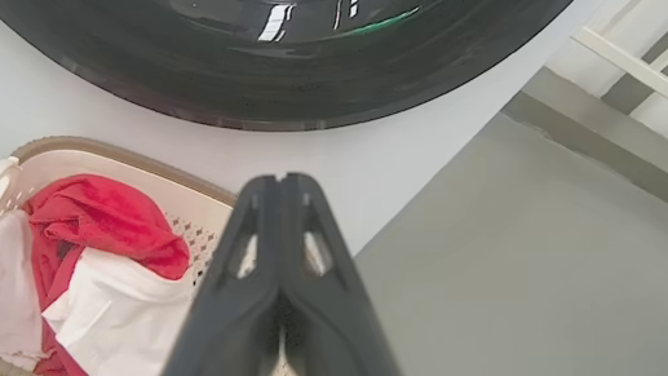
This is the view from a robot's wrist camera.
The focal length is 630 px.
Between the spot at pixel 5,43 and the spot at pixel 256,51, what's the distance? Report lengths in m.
0.192 m

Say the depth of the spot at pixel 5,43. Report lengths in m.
0.453 m

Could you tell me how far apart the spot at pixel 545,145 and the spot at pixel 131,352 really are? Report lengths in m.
1.276 m

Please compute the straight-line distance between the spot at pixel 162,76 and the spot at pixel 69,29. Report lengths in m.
0.075 m

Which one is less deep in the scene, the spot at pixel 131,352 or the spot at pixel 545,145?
the spot at pixel 131,352

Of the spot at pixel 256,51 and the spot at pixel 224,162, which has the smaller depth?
the spot at pixel 256,51

